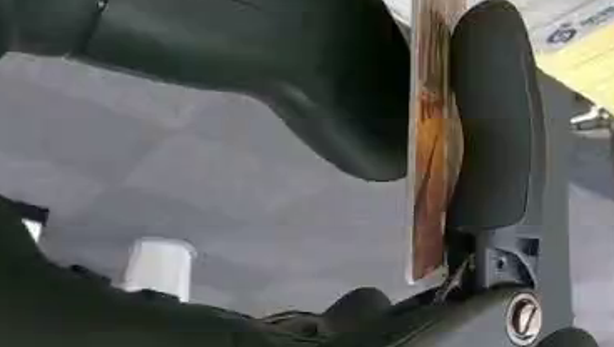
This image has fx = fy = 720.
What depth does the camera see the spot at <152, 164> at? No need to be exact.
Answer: 93 inches.
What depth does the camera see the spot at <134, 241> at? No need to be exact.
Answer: 121 inches.
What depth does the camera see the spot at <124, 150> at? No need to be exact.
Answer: 89 inches.
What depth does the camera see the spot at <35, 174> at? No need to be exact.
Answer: 98 inches.
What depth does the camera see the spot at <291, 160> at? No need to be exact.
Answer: 88 inches.
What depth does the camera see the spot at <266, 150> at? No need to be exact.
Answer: 86 inches.
